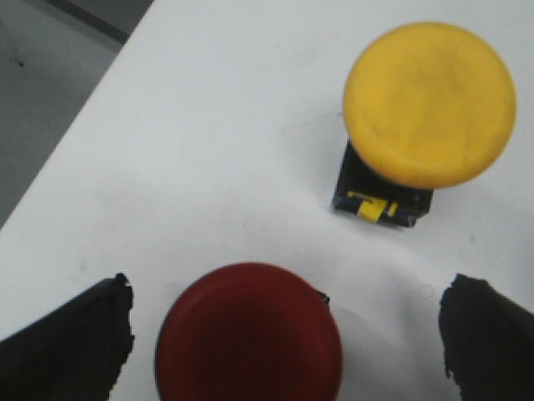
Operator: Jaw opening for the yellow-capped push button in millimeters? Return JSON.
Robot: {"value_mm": 38}
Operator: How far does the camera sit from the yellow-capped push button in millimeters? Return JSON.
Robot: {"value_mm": 102}
